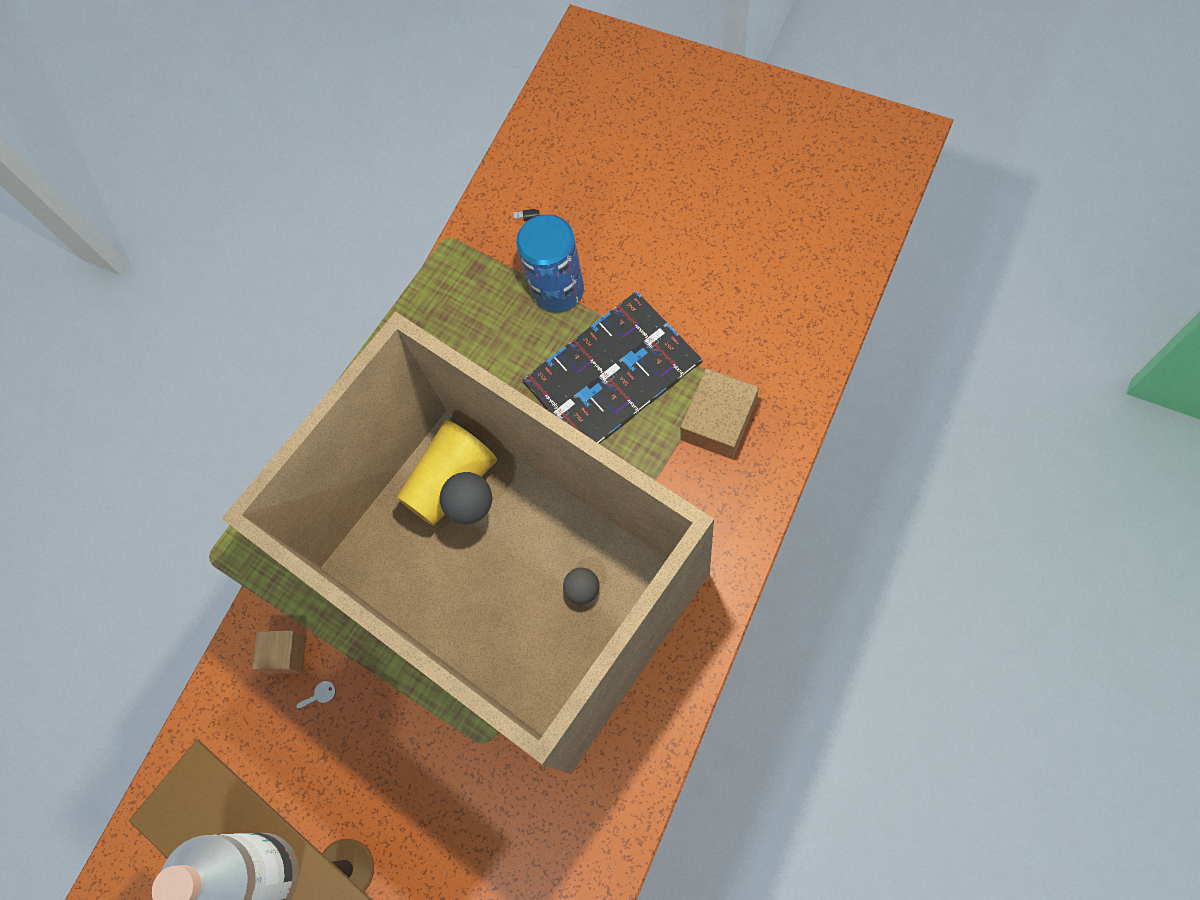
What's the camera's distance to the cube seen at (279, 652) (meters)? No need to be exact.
The estimated depth of the cube seen at (279, 652) from the camera is 1.09 m.
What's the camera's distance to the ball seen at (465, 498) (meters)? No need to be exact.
The estimated depth of the ball seen at (465, 498) from the camera is 1.07 m.
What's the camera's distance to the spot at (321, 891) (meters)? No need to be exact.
The estimated depth of the spot at (321, 891) from the camera is 0.85 m.
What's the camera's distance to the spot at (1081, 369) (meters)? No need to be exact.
The estimated depth of the spot at (1081, 369) from the camera is 2.09 m.
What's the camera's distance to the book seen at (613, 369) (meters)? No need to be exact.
The estimated depth of the book seen at (613, 369) from the camera is 1.20 m.
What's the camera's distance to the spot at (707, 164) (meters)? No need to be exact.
The estimated depth of the spot at (707, 164) from the camera is 1.30 m.
